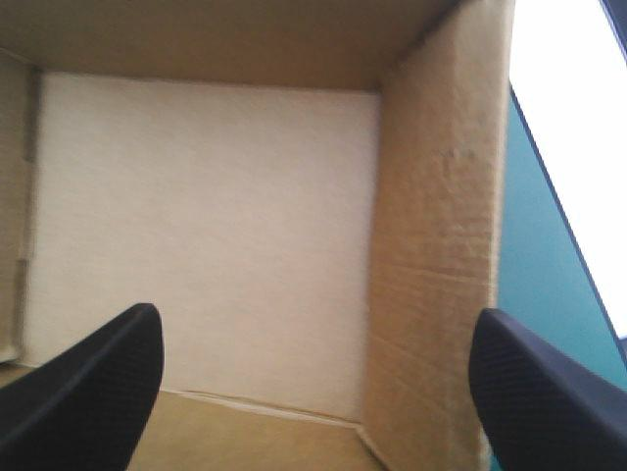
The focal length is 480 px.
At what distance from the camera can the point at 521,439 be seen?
0.10 meters

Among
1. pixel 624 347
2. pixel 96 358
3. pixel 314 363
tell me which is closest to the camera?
pixel 96 358

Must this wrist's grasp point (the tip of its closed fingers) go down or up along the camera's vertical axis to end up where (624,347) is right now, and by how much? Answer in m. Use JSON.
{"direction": "down", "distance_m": 0.073}

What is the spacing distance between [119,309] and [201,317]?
0.05m

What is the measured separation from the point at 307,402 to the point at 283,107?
0.17 meters

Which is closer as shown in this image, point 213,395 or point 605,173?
point 213,395

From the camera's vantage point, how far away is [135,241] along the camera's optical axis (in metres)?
0.29

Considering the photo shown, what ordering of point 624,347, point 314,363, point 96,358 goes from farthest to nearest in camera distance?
1. point 624,347
2. point 314,363
3. point 96,358

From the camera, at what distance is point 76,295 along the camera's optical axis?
0.977 ft

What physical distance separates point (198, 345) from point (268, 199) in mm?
94

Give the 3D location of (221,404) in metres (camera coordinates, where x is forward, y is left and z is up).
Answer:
(0.276, 0.051, -0.109)

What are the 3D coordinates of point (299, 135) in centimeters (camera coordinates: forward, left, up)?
(28.2, 0.8, 4.5)

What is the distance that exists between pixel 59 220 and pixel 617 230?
41.8 cm

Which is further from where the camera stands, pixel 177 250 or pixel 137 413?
pixel 177 250

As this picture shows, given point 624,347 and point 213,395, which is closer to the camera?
point 213,395

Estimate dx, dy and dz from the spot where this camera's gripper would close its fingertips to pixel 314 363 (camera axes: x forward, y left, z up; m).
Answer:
(0.146, 0.000, -0.051)

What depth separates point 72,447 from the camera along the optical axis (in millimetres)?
80

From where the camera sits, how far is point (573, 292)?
38.4cm

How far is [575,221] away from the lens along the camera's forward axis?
40.7 cm

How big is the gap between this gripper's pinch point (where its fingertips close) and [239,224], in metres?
0.17

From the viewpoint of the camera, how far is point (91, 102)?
0.31 metres

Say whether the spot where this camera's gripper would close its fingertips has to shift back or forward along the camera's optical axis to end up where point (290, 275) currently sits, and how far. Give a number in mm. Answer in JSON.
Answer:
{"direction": "forward", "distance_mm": 153}

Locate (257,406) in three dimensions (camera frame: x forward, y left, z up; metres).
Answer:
(0.273, 0.031, -0.109)

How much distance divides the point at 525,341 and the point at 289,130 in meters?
0.21

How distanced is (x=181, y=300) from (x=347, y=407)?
0.11 meters

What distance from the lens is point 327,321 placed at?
0.883ft

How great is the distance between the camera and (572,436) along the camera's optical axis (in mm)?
79
